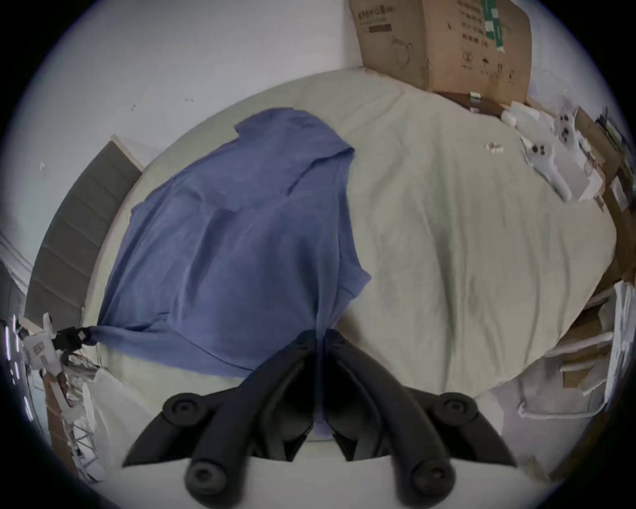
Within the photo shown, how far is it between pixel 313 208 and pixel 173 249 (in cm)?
23.3

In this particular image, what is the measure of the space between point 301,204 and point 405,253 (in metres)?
0.12

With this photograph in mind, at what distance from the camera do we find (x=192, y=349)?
0.515ft

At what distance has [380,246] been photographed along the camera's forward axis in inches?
6.66

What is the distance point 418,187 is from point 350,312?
0.16 m

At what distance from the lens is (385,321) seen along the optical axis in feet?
0.46

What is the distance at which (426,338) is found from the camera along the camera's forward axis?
0.12 metres

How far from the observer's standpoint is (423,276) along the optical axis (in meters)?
0.15

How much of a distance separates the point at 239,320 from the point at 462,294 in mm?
200

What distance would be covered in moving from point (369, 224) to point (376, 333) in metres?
0.10

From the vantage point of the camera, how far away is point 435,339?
0.396 ft

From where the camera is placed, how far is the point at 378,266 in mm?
161

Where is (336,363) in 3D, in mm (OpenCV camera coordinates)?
(8, 48, 75)

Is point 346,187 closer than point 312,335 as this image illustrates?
No

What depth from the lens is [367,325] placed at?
0.14 m

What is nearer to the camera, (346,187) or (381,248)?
(381,248)

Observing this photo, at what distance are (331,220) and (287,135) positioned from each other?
0.24m

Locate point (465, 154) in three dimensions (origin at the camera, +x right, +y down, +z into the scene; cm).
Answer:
(22.0, -14.9, 19.7)

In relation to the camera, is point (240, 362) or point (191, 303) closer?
point (240, 362)

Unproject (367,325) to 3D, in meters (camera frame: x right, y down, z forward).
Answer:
(0.040, 0.057, 0.141)

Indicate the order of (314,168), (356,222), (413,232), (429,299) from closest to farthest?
1. (429,299)
2. (413,232)
3. (356,222)
4. (314,168)

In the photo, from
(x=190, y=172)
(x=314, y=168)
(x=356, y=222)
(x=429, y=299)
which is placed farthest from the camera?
(x=190, y=172)

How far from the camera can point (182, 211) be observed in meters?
0.29
